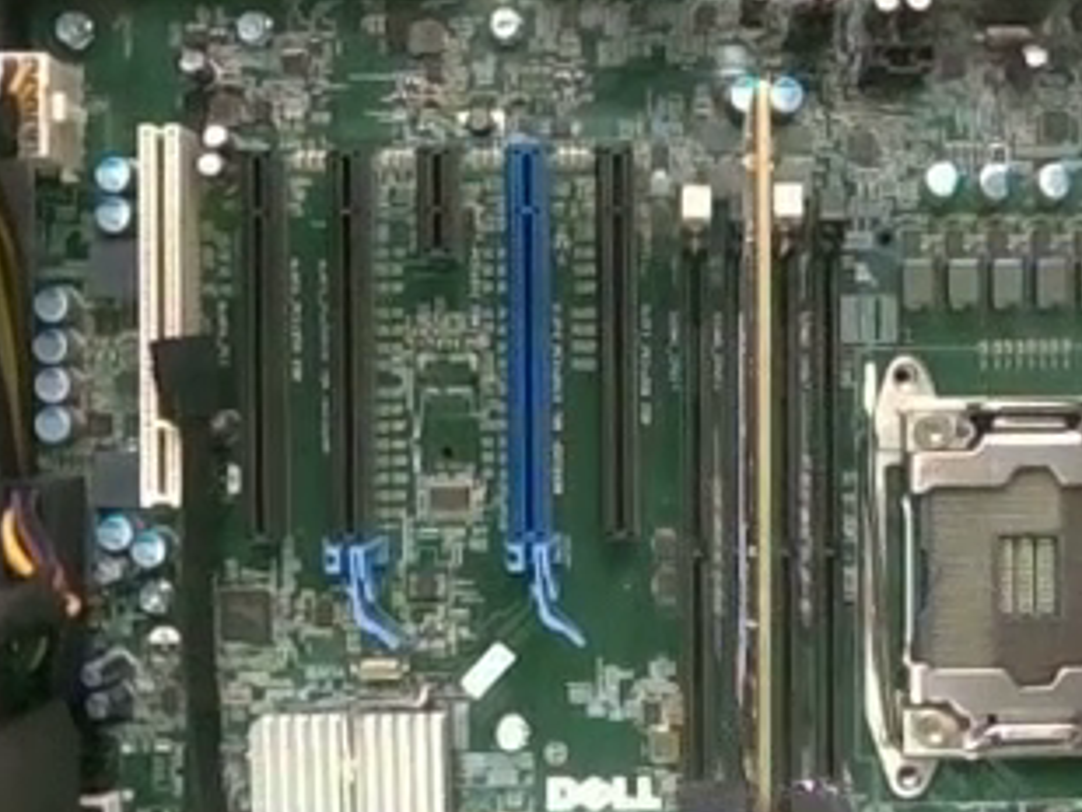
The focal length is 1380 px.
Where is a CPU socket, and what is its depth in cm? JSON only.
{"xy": [1020, 519], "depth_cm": 32.1}
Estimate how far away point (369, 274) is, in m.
0.319
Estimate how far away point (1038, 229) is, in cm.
32.4
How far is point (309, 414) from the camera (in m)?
0.320
